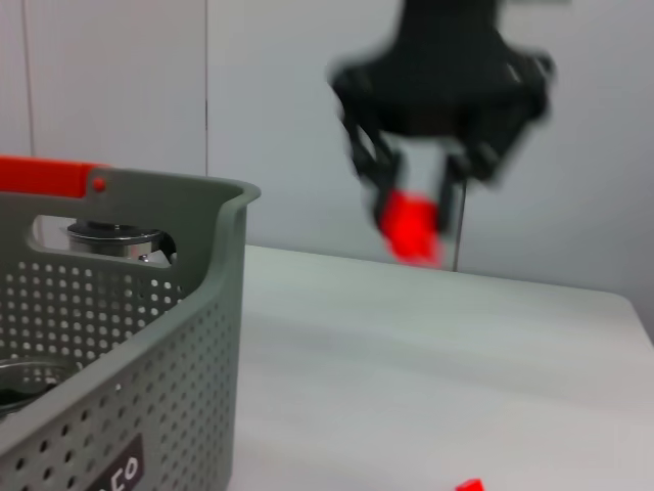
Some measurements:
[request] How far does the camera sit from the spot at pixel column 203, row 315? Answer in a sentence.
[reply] I'd say 308 millimeters.
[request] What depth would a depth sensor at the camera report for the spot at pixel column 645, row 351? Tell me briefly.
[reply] Around 635 millimeters.
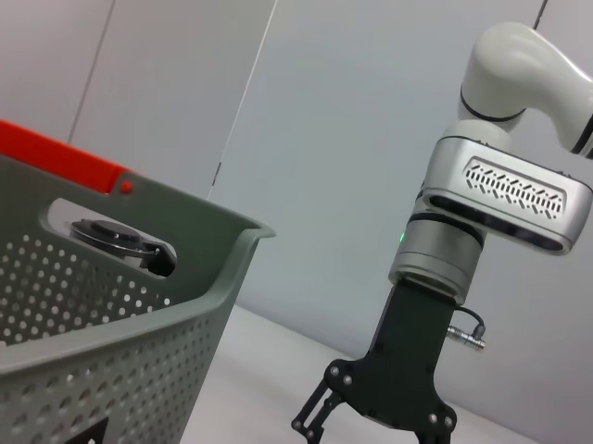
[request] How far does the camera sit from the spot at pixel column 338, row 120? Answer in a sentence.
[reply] I'd say 869 millimeters.
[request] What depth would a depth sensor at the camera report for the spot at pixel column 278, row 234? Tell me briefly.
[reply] Around 895 millimeters.
